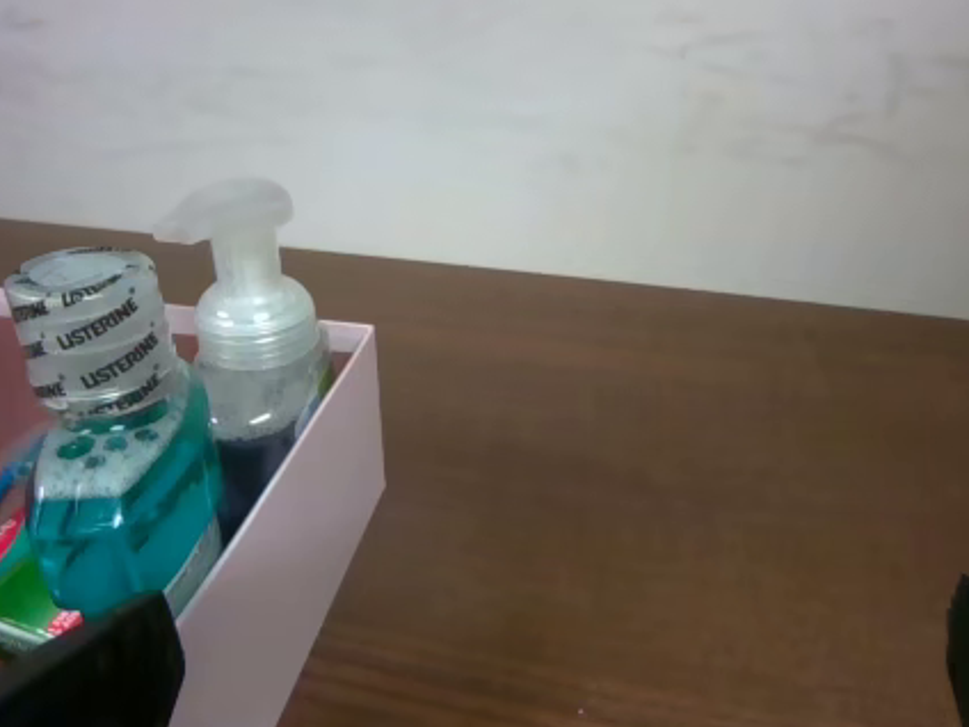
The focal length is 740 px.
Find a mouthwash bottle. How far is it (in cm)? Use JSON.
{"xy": [126, 472], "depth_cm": 17.2}
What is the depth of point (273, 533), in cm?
24.1
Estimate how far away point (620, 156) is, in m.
0.571
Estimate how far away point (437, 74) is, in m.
0.560
